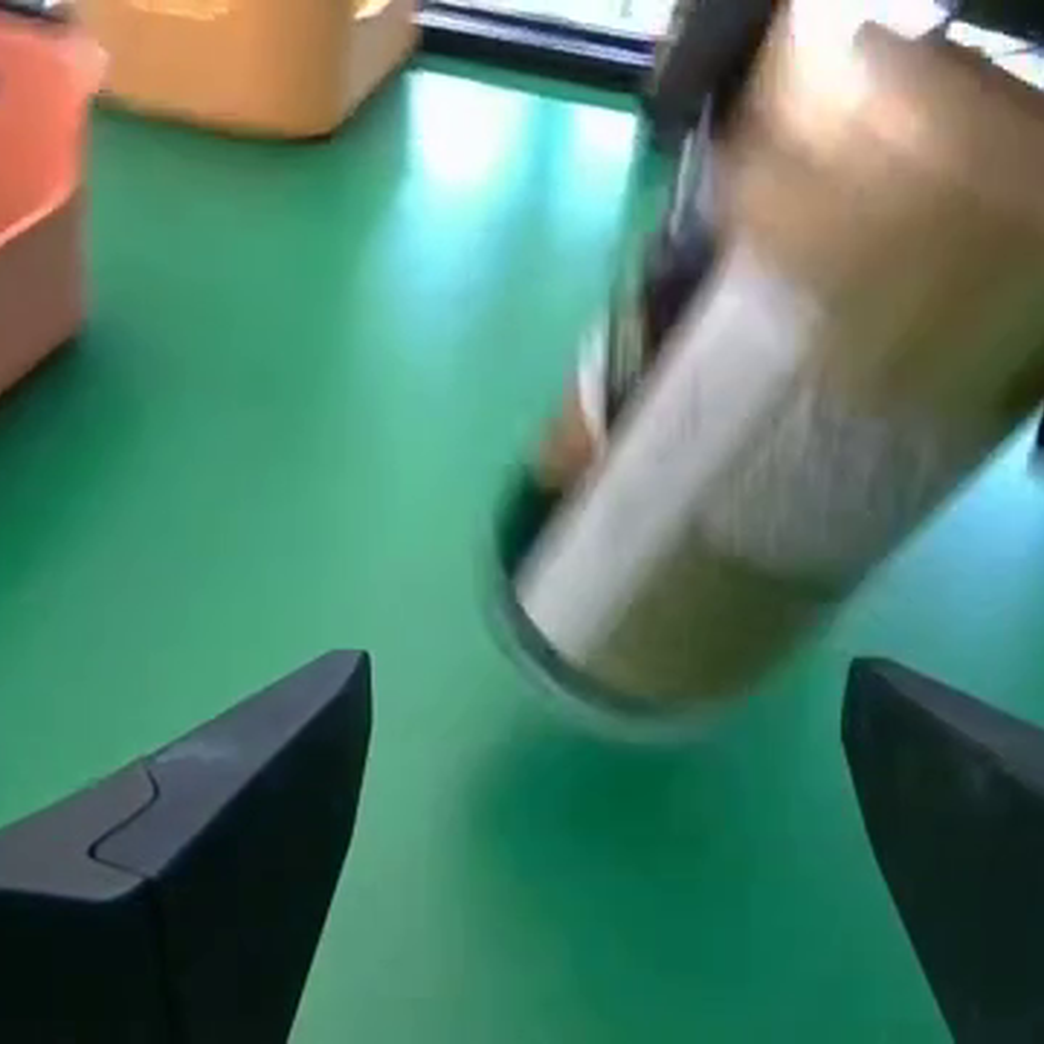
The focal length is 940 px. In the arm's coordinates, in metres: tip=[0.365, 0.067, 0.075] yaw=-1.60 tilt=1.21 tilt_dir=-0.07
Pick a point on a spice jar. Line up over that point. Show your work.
Spice jar: pixel (778, 436)
Going straight down, the gripper lands at: (532, 1002)
Gap right in the image ≈ 0.015 m
Gap up in the image ≈ 0.017 m
Image right, in the arm's axes = (cos(yaw), sin(yaw)) = (cos(-1.60), sin(-1.60)) = (-0.029, -1.000)
Image up, in the arm's axes = (-sin(yaw), cos(yaw)) = (1.000, -0.029)
Move = gap right · image right + gap up · image up = 0.015 · (-0.029, -1.000) + 0.017 · (1.000, -0.029) = (0.017, -0.015) m
Target = tip + move = (0.365, 0.067) + (0.017, -0.015) = (0.382, 0.052) m
Length of the move = √(0.017² + (-0.015)²) = 0.023 m
Lined up to begin with (within 0.02 m)? 0.023 ≥ 0.02, so no
